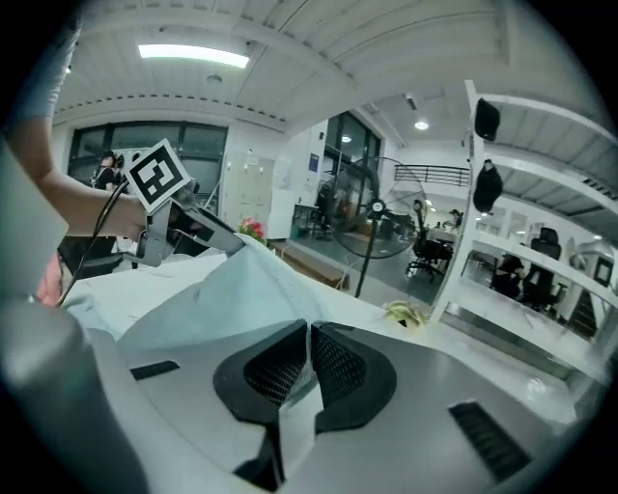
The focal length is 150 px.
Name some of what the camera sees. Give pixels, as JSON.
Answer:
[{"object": "towel", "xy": [233, 300]}]

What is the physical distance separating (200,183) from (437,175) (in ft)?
25.895

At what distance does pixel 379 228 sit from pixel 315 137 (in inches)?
138.42

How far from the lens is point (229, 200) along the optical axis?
2.249m

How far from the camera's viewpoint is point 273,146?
273.0 cm

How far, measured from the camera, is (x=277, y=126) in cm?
255.2

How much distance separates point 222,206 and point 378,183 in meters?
2.361

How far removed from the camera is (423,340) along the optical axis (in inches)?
9.11

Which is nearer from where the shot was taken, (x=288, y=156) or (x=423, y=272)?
(x=423, y=272)

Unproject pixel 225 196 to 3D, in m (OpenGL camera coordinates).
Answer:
(-1.429, 0.917, -2.191)

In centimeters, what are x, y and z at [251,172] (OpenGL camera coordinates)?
(-103.7, 139.2, -231.5)

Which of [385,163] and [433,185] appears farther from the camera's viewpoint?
[433,185]

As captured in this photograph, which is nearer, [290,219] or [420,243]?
[420,243]

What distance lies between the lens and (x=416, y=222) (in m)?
0.923

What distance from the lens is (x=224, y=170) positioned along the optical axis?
81.32 inches

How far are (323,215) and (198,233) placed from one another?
396.4cm

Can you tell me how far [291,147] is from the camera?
2960 millimetres

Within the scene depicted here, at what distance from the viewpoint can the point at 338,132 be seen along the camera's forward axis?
3.945 m
